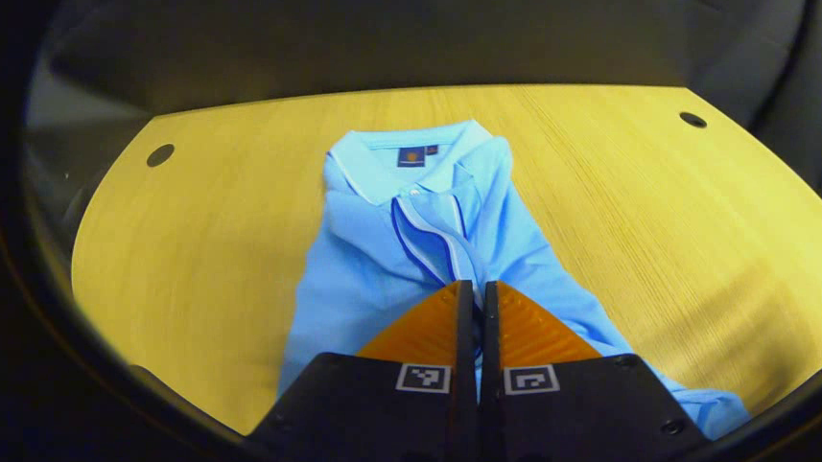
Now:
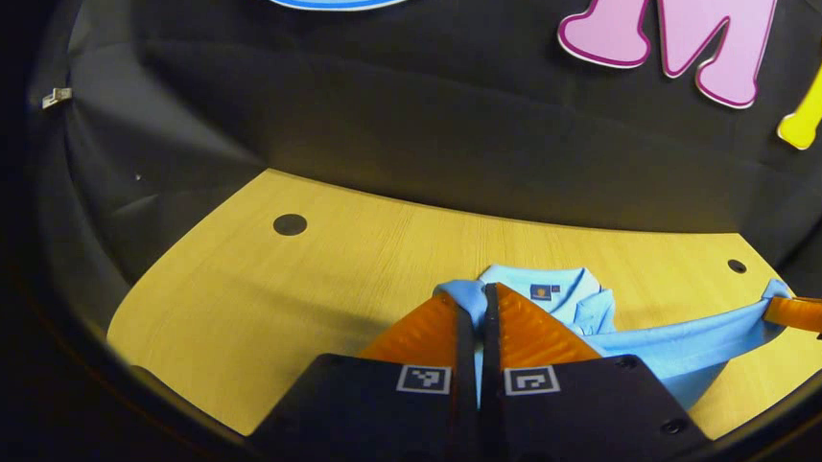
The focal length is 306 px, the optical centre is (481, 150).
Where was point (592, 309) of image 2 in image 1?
[475, 166]
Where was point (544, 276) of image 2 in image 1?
[416, 136]
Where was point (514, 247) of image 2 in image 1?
[387, 115]
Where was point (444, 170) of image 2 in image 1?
[283, 47]
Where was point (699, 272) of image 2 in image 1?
[644, 126]
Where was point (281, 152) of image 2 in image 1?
[155, 93]
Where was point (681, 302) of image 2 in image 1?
[624, 157]
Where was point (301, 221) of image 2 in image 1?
[178, 151]
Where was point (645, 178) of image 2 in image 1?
[524, 5]
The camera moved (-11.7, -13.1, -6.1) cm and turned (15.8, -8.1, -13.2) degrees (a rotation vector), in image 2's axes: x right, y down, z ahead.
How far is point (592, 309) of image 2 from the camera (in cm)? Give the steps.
Same point in image 1: (475, 166)
Lens distortion: too large to triangulate
Depth by eye ≈ 32.8 cm
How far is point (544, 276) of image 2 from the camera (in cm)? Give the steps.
Same point in image 1: (416, 136)
Lens distortion: too large to triangulate
Depth by eye ≈ 38.9 cm
